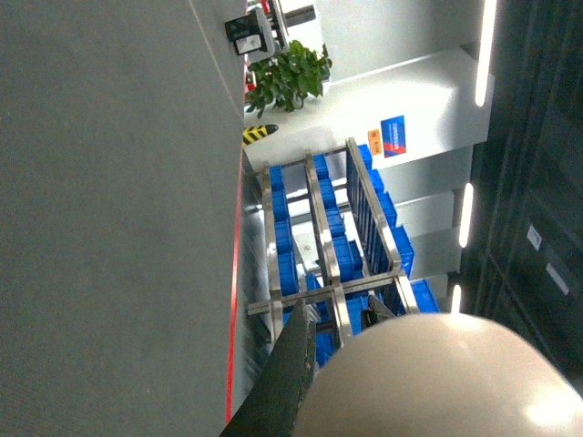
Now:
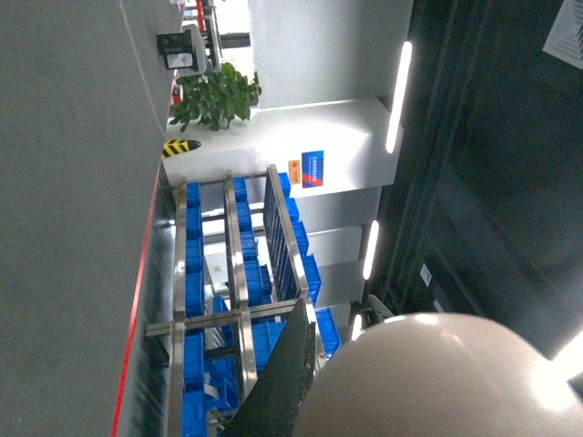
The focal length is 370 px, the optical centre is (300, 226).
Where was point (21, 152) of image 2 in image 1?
[118, 148]
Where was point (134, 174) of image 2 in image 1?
[220, 160]
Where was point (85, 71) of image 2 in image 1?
[164, 66]
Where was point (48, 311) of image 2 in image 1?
[159, 294]
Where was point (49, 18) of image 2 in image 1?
[128, 20]
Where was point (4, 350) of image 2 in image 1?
[127, 330]
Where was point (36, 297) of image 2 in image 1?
[147, 281]
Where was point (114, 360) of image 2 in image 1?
[221, 338]
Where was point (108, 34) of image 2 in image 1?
[181, 27]
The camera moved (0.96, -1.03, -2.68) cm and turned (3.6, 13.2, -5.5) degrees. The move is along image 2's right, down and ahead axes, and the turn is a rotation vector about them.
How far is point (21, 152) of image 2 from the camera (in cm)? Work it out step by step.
Match in image 1: (118, 148)
Lens distortion: small
Without the rotation = (118, 148) rotated by (-3.6, -13.2, 5.5) degrees = (9, 138)
Parallax in y = 138 - 152 = -14 px
Pixels from centre = 138 - 226 = -88 px
Depth = (focal length × move down - pixels from centre × move ahead) / parallax = (370 × (-1.03) - (-88) × (-2.68)) / (-14) = (-381.1 - 235.84) / (-14) = -616.94 / (-14) = 44.1 cm
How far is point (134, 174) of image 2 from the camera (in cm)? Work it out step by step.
Match in image 1: (220, 160)
Lens distortion: small
Without the rotation = (220, 160) rotated by (-3.6, -13.2, 5.5) degrees = (132, 167)
Parallax in y = 167 - 174 = -7 px, too small to triangulate
Depth ≈ 88.2 cm
